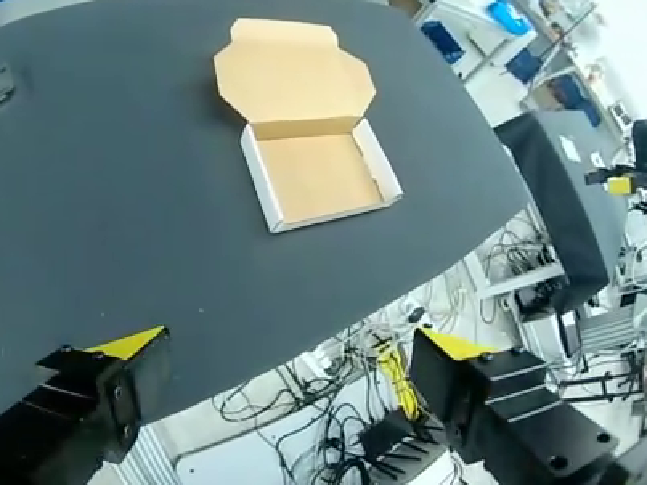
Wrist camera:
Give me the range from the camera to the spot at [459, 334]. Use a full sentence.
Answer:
The scene depth at the spot at [459, 334] is 149.1 centimetres.
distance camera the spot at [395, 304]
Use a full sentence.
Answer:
The distance from the camera to the spot at [395, 304] is 135.9 centimetres.
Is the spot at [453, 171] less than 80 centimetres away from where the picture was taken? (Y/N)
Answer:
Y
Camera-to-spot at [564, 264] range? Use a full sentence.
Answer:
The spot at [564, 264] lies at roughly 108.0 centimetres from the camera.
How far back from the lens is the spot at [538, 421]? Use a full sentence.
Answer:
The spot at [538, 421] has a depth from the camera of 5.4 centimetres.
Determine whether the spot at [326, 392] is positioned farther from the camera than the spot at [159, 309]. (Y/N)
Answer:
Y
